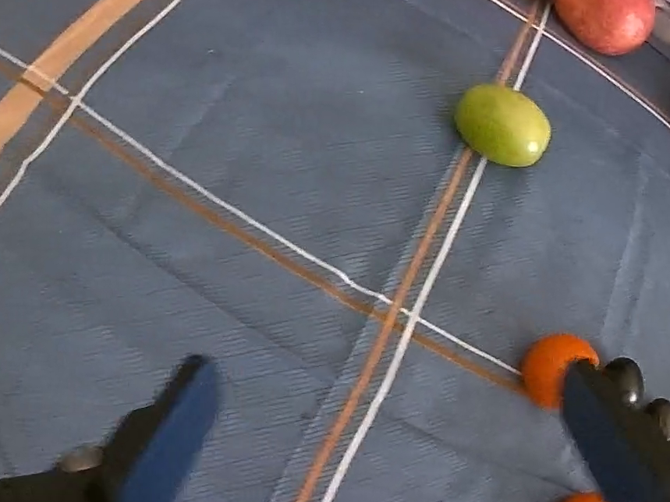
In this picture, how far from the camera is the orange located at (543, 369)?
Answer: About 7.8 inches
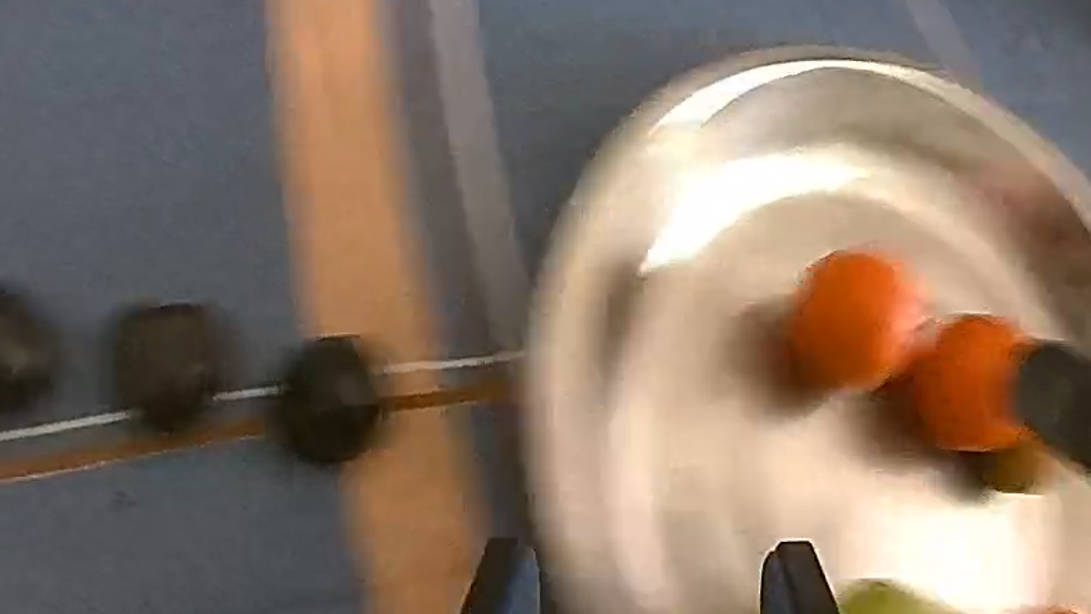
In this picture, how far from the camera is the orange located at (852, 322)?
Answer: About 8.0 inches
